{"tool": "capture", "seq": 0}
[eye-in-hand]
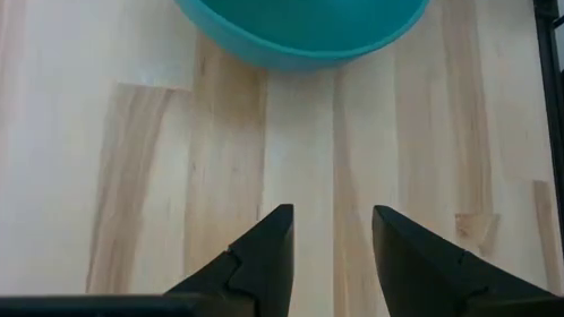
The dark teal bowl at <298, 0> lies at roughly 23.5cm from the camera.
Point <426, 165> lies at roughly 24.4cm from the camera.
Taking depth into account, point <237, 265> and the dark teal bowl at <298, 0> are 20.7cm apart.
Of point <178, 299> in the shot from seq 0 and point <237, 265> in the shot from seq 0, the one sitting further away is point <237, 265> in the shot from seq 0.
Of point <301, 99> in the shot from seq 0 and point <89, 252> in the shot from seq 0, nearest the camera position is point <89, 252> in the shot from seq 0.
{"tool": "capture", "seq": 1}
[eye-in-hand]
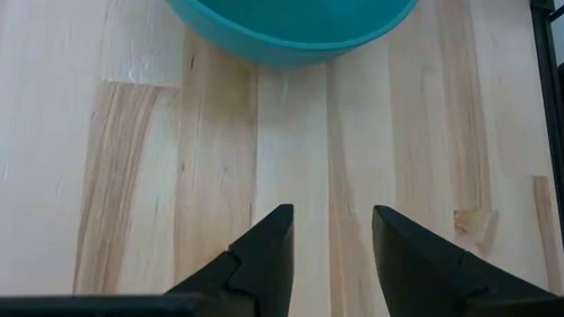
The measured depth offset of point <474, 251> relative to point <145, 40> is 3.1cm.
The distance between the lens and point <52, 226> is 18.0cm.
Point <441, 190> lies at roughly 23.9cm from the camera.
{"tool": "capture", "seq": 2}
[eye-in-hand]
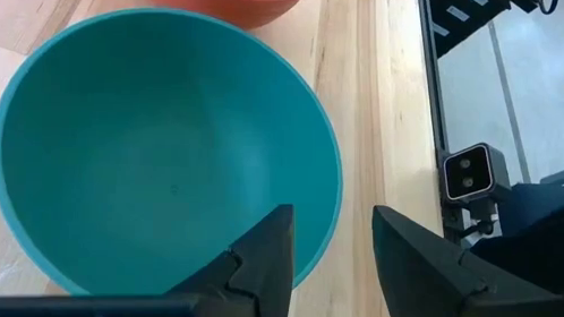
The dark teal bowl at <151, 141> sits 22.1cm from the camera.
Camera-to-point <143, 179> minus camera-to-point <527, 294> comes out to 15.7cm.
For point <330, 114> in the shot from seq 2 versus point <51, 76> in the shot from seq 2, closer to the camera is point <51, 76> in the shot from seq 2.
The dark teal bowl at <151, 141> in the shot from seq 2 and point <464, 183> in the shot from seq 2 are 25.3cm apart.
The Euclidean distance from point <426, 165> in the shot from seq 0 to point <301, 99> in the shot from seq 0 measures 9.7cm.
